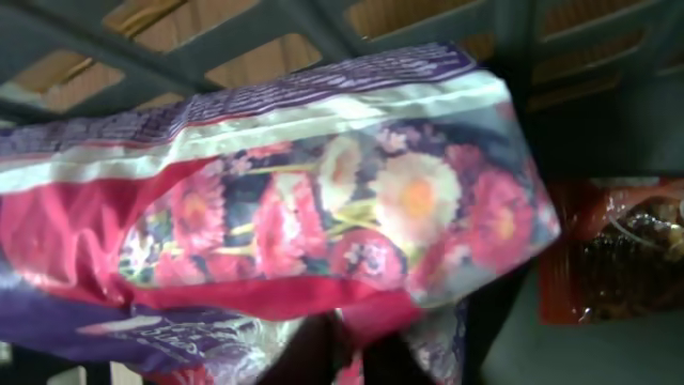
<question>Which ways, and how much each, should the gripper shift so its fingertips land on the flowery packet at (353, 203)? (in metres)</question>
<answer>0.002 right, then 0.044 up, then 0.017 back</answer>
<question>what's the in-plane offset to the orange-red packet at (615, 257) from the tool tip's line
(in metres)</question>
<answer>0.087 right, then 0.005 up</answer>
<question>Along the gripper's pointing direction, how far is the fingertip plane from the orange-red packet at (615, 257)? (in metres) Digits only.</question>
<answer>0.019</answer>
